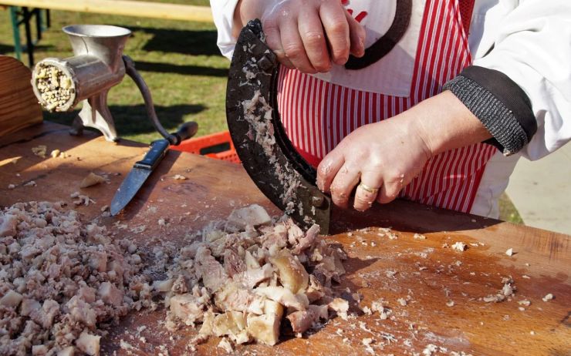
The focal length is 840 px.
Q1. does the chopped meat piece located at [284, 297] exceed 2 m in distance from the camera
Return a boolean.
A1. false

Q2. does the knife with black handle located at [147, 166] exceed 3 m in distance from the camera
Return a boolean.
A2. false

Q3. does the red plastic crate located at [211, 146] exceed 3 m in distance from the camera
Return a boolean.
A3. false

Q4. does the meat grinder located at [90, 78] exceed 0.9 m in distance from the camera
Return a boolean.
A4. true

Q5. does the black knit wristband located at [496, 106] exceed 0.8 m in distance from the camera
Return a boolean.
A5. true

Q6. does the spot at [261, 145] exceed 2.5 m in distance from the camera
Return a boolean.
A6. false

